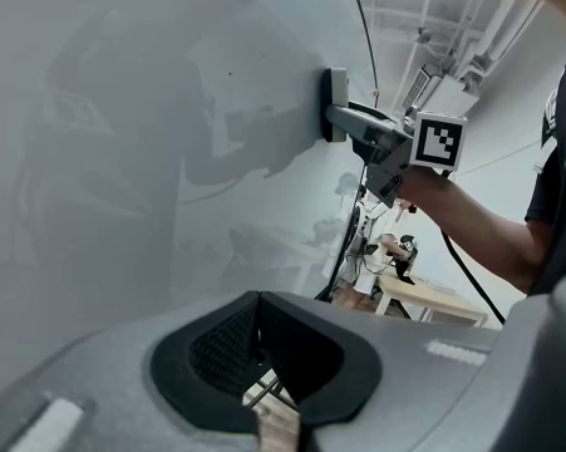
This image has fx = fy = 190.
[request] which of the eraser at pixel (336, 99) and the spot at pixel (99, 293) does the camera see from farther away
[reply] the eraser at pixel (336, 99)
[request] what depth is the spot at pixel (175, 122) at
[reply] approximately 0.100 m
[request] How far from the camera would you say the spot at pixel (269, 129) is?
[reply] approximately 0.184 m
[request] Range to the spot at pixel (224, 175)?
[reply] approximately 0.152 m
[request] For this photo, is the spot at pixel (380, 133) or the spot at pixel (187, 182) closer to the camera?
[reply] the spot at pixel (187, 182)
